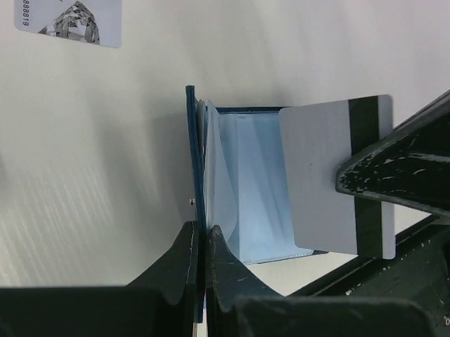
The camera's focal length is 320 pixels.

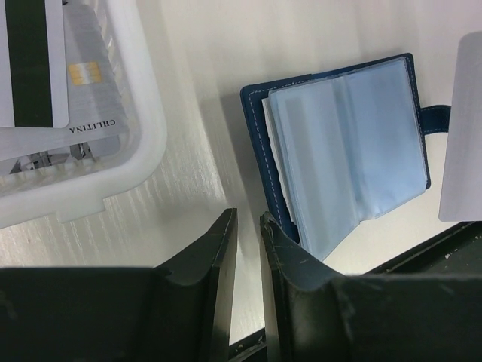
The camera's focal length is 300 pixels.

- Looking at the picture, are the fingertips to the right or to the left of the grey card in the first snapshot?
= right
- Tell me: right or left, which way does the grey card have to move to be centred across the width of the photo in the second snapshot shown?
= left
